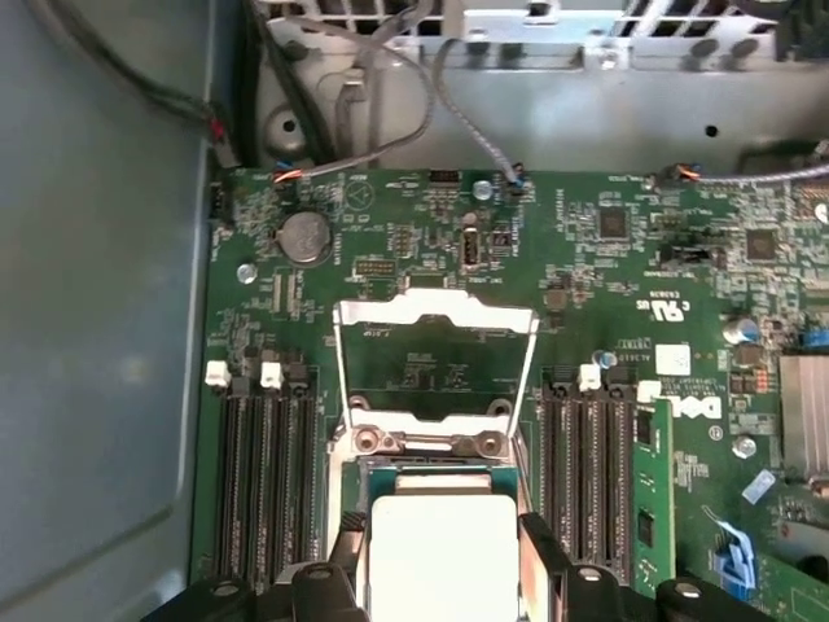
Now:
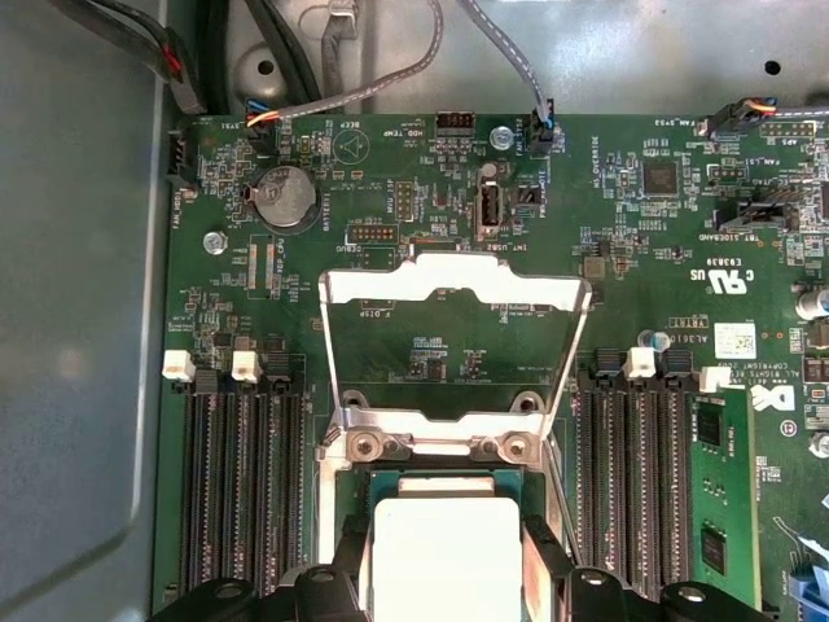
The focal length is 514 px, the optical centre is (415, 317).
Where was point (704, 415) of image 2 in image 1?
[641, 420]
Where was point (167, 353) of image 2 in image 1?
[209, 363]
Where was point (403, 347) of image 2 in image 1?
[399, 361]
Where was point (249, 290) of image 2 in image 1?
[274, 313]
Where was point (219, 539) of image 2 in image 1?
[247, 516]
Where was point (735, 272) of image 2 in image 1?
[673, 303]
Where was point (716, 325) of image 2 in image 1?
[657, 347]
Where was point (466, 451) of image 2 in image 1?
[449, 447]
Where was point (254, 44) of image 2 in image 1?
[280, 105]
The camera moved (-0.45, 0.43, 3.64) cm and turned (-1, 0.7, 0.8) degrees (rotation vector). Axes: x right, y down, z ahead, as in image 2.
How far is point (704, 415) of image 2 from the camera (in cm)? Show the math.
In image 1: (641, 420)
Lens distortion: small
Without the rotation = (641, 420) rotated by (1, -0.7, -0.8) degrees = (634, 407)
Parallax in x = 634 − 704 = -70 px
Pixels from centre = 634 − 415 = 219 px
Depth = (focal length × move right − pixels from centre × move ahead) ÷ parallax = (514 × (-0.45) − 219 × 3.64) ÷ (-70) = (-231.3 − 797.16) ÷ (-70) = -1028.46 ÷ (-70) = 14.7 cm
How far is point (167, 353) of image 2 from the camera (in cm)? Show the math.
In image 1: (209, 363)
Lens distortion: small
Without the rotation = (209, 363) rotated by (1, -0.7, -0.8) degrees = (203, 357)
Parallax in x = 203 − 167 = 36 px
Pixels from centre = 203 − 415 = -212 px
Depth = (focal length × move right − pixels from centre × move ahead) ÷ parallax = (514 × (-0.45) − (-212) × 3.64) ÷ 36 = (-231.3 − (-771.68)) ÷ 36 = 540.38 ÷ 36 = 15.0 cm
